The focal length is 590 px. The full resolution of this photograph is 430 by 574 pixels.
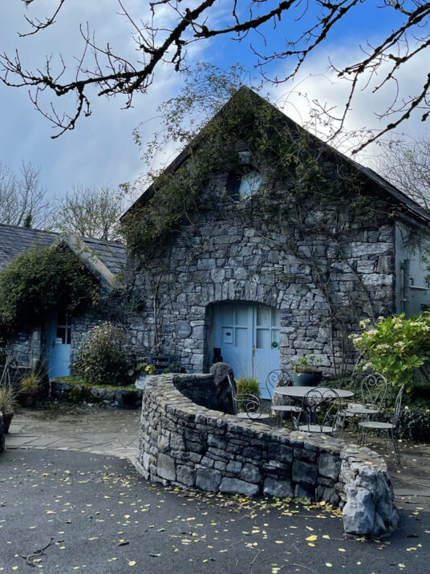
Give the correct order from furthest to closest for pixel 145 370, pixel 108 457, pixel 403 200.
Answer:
pixel 145 370
pixel 403 200
pixel 108 457

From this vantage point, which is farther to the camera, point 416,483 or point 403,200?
point 403,200

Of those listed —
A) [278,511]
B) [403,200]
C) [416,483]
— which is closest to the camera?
[278,511]

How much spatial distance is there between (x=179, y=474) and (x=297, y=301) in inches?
234

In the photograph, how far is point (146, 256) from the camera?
13.7 m

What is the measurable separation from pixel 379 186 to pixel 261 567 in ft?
26.3

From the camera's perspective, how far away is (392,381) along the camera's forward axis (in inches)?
349

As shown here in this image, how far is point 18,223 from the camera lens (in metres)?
30.1

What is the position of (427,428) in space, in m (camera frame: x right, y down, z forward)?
(3.09, 2.06, 8.98)

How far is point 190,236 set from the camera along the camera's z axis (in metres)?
13.2

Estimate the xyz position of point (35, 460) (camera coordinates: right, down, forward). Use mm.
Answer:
(-2398, 2314, 7903)

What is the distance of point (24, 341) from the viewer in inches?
600

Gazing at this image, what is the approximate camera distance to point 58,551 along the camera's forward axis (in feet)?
15.5

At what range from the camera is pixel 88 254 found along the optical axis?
1463 cm

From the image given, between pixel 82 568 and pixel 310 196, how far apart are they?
28.9ft

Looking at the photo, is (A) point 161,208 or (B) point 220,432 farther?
(A) point 161,208

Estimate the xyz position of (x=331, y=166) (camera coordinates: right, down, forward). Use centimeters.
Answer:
(229, -238, 1158)

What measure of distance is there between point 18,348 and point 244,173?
7510 mm

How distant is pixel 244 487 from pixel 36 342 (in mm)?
10234

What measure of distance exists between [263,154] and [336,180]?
1.73m

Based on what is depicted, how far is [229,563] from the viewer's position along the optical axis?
452 centimetres

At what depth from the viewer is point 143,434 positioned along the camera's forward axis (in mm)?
7300

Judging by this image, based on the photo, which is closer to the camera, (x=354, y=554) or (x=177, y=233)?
(x=354, y=554)
